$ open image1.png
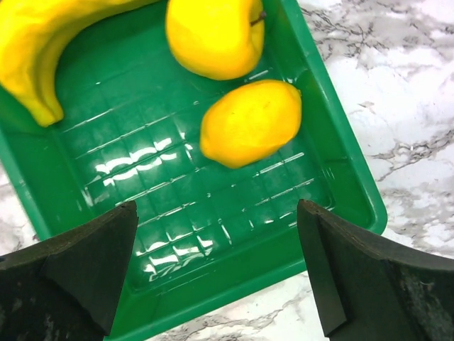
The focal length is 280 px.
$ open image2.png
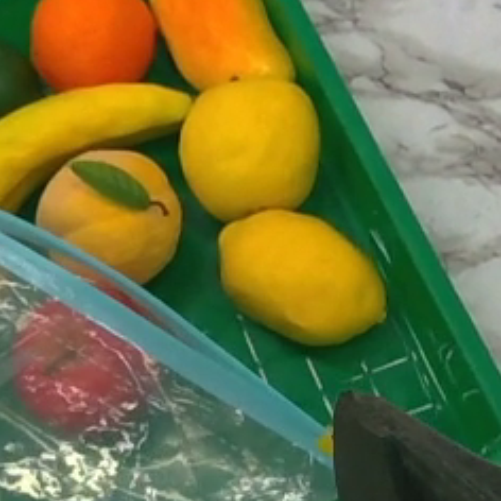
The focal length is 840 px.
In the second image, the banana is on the left.
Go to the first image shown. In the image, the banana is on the left.
